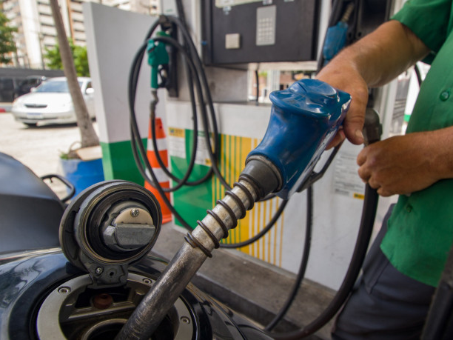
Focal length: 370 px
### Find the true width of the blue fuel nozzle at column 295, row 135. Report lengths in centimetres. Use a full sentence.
The true width of the blue fuel nozzle at column 295, row 135 is 9.2 cm.

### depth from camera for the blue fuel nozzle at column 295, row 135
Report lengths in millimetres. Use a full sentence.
From the viewpoint of this photo, the blue fuel nozzle at column 295, row 135 is 559 mm away.

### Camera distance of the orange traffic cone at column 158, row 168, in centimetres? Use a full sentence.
The camera is separated from the orange traffic cone at column 158, row 168 by 226.4 cm.

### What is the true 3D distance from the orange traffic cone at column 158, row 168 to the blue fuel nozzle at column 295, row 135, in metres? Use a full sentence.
The distance from the orange traffic cone at column 158, row 168 to the blue fuel nozzle at column 295, row 135 is 1.824 m.

